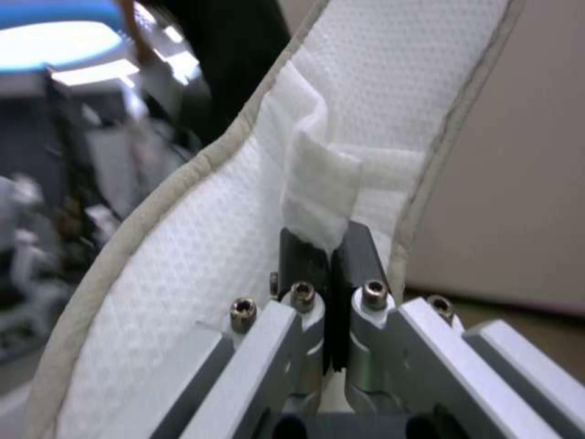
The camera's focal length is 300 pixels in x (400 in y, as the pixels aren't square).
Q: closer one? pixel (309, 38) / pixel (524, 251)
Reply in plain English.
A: Weighing pixel (309, 38) against pixel (524, 251) for camera distance, the nearer is pixel (309, 38).
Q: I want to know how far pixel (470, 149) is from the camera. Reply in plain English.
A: Seen from the camera, pixel (470, 149) lies at a depth of 114 centimeters.
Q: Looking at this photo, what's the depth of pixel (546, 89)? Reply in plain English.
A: The depth of pixel (546, 89) is 96 centimeters.
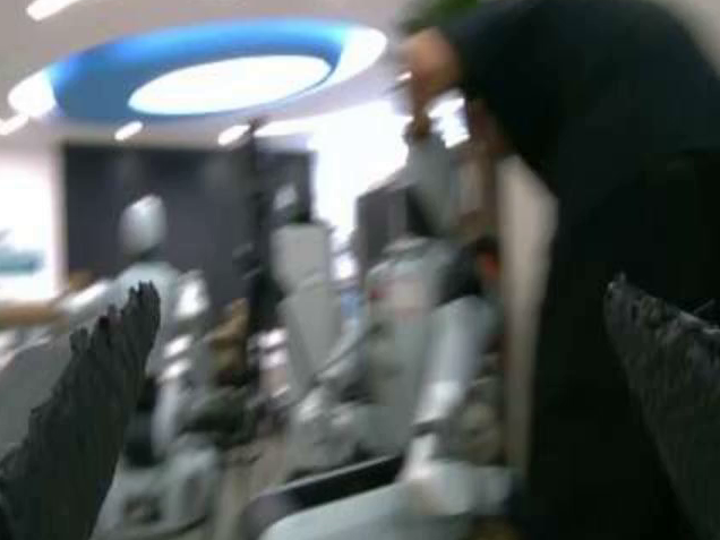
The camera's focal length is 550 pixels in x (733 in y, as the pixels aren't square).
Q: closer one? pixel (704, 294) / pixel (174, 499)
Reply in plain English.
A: Weighing pixel (704, 294) against pixel (174, 499) for camera distance, the nearer is pixel (704, 294).
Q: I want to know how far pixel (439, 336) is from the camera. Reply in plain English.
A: Seen from the camera, pixel (439, 336) lies at a depth of 118 centimeters.
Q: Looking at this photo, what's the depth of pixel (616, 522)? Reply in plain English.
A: The depth of pixel (616, 522) is 85 centimeters.
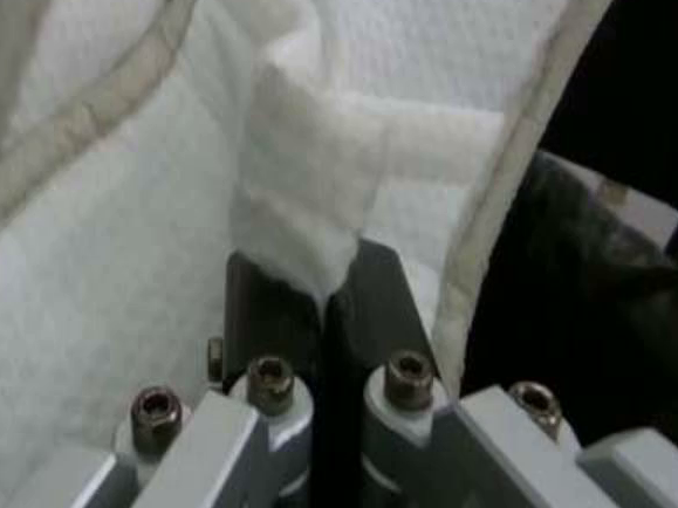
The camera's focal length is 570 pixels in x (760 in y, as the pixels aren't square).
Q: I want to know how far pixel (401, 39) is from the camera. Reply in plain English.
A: Seen from the camera, pixel (401, 39) lies at a depth of 14 centimeters.
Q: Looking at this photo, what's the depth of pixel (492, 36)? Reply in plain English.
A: The depth of pixel (492, 36) is 14 centimeters.
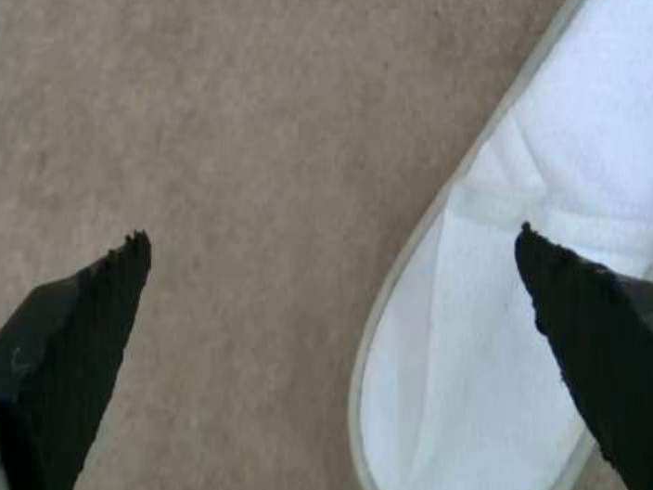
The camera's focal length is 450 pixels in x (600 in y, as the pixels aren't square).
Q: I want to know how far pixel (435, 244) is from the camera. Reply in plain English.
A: Seen from the camera, pixel (435, 244) lies at a depth of 22 centimeters.
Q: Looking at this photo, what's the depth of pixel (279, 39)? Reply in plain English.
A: The depth of pixel (279, 39) is 31 centimeters.
